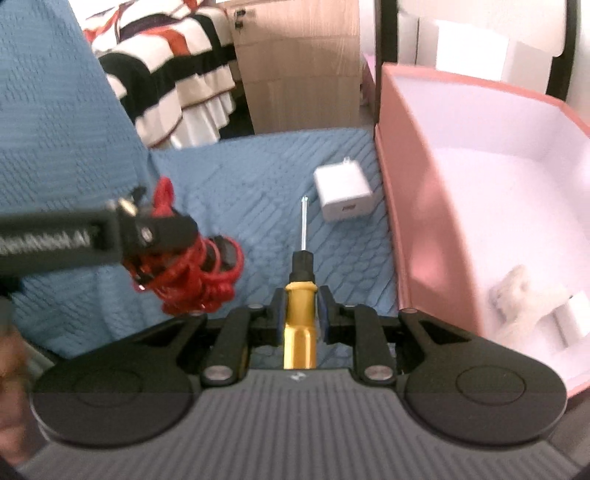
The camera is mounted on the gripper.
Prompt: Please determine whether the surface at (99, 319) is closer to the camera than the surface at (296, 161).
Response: yes

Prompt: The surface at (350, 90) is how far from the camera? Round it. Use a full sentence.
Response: Looking through the camera, the surface at (350, 90) is about 85 centimeters away.

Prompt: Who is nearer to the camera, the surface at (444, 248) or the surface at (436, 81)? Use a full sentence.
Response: The surface at (444, 248) and the surface at (436, 81) differ in depth, and the closer of them is the surface at (444, 248).

